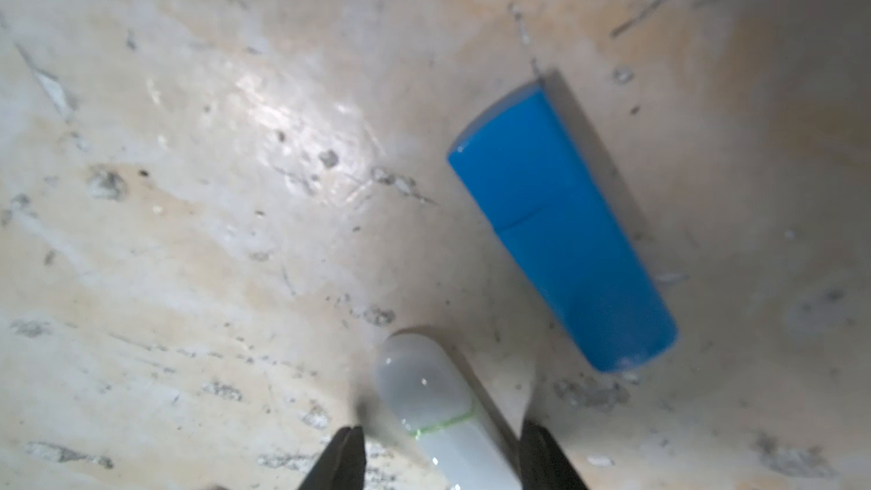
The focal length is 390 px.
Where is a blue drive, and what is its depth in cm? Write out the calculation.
Position in the image: (546, 227)
Edge pixels: (517, 262), (610, 209)
Apparent size = sqrt((610 - 517)^2 + (262 - 209)^2) = 107 px
True size: about 1.6 cm
Depth = focal length * true size / apparent size = 390 * 1.6 / 107 = 5.8 cm
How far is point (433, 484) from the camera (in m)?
0.109
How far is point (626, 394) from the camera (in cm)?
8.7
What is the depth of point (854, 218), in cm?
6.5
